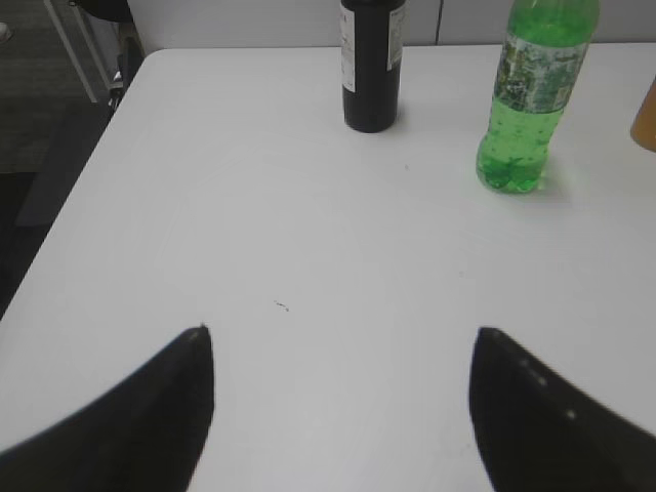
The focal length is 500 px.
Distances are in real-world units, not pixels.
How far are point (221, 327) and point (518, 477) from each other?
0.30 m

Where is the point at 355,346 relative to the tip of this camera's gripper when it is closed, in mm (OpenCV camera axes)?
(15, 49, 237)

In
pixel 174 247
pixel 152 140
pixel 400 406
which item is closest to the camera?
pixel 400 406

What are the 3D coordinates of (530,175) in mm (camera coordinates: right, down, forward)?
(173, -49, 440)

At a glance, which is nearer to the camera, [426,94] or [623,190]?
[623,190]

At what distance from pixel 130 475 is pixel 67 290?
355 mm

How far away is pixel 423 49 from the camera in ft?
2.10

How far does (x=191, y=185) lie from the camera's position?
46.8 centimetres

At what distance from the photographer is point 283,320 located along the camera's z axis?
0.37 meters

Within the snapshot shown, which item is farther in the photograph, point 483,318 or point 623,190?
point 623,190

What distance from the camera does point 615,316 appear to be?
375 millimetres

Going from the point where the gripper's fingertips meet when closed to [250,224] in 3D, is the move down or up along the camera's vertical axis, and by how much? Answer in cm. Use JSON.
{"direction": "up", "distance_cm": 3.8}

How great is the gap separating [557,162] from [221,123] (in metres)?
0.34

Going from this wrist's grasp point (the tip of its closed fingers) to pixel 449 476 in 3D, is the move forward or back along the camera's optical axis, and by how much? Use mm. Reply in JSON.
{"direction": "forward", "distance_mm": 180}

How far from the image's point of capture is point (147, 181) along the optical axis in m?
0.47

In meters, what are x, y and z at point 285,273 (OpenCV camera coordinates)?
(-0.036, 0.033, 0.400)

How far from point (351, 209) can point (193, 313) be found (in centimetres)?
16.3

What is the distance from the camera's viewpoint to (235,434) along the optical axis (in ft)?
1.03

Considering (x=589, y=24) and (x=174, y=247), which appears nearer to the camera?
(x=589, y=24)

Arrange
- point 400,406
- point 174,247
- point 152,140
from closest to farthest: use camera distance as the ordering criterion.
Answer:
point 400,406, point 174,247, point 152,140

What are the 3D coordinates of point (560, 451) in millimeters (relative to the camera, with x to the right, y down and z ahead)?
(35, 34, 78)

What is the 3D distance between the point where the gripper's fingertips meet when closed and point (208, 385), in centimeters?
3.1

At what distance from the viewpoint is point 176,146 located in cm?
50.7

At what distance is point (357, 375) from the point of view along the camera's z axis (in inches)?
13.47

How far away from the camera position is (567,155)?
1.645ft

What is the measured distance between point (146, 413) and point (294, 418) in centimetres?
25.6

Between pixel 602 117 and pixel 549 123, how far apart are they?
193 mm
